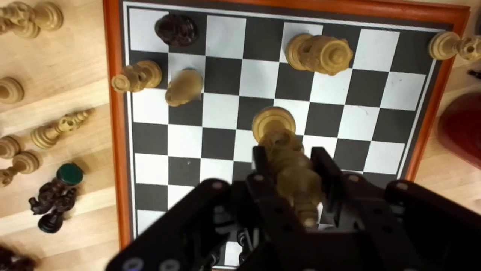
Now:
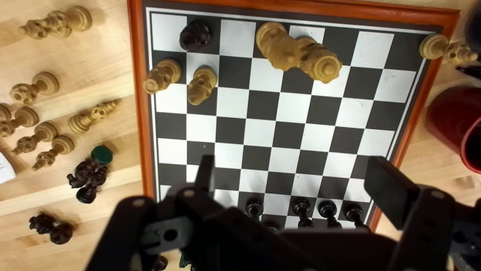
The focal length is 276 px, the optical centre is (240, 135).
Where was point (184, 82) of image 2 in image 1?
[165, 87]
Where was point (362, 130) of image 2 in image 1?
[368, 143]
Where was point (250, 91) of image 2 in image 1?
[240, 97]
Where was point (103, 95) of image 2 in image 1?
[74, 104]
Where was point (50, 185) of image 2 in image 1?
[9, 211]
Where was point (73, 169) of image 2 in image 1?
[36, 191]
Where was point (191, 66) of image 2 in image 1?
[173, 69]
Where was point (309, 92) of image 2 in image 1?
[307, 99]
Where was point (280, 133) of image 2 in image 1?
hidden
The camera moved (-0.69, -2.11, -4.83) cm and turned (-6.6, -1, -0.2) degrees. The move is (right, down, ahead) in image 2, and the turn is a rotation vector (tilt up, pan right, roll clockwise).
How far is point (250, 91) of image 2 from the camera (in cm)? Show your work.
Same point in image 1: (240, 97)
Lens distortion: small
Corrected for the turn = (240, 97) rotated by (6.6, 1, 0.2) degrees = (245, 64)
Shift in y = 64 - 91 = -27 px
Pixels from centre = 64 - 135 = -71 px
Depth = (focal length * move down - pixels from centre * move ahead) / shift = (276 * (-2.11) - (-71) * (-4.83)) / (-27) = (-582.36 - 342.93) / (-27) = -925.29 / (-27) = 34.3 cm
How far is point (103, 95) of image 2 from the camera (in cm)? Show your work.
Same point in image 1: (74, 104)
Lens distortion: small
Corrected for the turn = (74, 104) rotated by (6.6, 1, 0.2) degrees = (77, 71)
Shift in x = 77 - 103 = -26 px
Pixels from centre = 77 - 240 = -163 px
Depth = (focal length * move right - pixels from centre * move ahead) / shift = (276 * (-0.69) - (-163) * (-4.83)) / (-26) = (-190.44 - 787.29) / (-26) = -977.73 / (-26) = 37.6 cm
